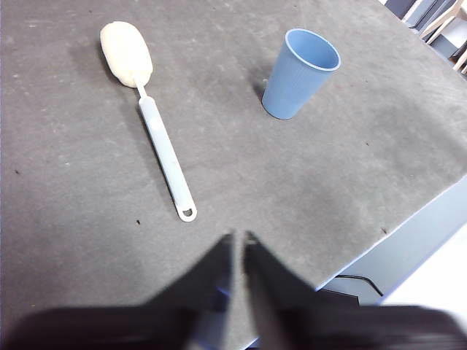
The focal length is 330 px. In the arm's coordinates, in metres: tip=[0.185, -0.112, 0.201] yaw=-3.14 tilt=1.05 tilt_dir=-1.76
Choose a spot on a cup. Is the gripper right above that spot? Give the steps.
Cup: at (299, 73)
Where the gripper would land: (165, 343)
Gap right in the picture ≈ 0.119 m
Gap up in the picture ≈ 0.309 m
Picture right, in the arm's axes = (cos(yaw), sin(yaw)) = (cos(-3.14), sin(-3.14)) = (-1.000, -0.002)
Picture up, in the arm's axes = (-sin(yaw), cos(yaw)) = (0.002, -1.000)
Move = gap right × picture right + gap up × picture up = 0.119 × (-1.000, -0.002) + 0.309 × (0.002, -1.000) = (-0.118, -0.309) m
Goal = tip + move = (0.185, -0.112) + (-0.118, -0.309) = (0.067, -0.421) m
Length of the move = √((-0.118)² + (-0.309)²) = 0.331 m
Lined up (within 0.02 m)? 0.331 ≥ 0.02, so no
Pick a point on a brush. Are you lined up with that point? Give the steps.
Brush: at (164, 153)
Where the gripper would land: (165, 343)
Gap right in the picture ≈ -0.029 m
Gap up in the picture ≈ 0.190 m
Picture right, in the arm's axes = (cos(yaw), sin(yaw)) = (cos(-3.14), sin(-3.14)) = (-1.000, -0.002)
Picture up, in the arm's axes = (-sin(yaw), cos(yaw)) = (0.002, -1.000)
Move = gap right × picture right + gap up × picture up = -0.029 × (-1.000, -0.002) + 0.190 × (0.002, -1.000) = (0.029, -0.190) m
Goal = tip + move = (0.185, -0.112) + (0.029, -0.190) = (0.214, -0.302) m
Length of the move = √(0.029² + (-0.190)²) = 0.192 m
Lined up (within 0.02 m)? 0.192 ≥ 0.02, so no
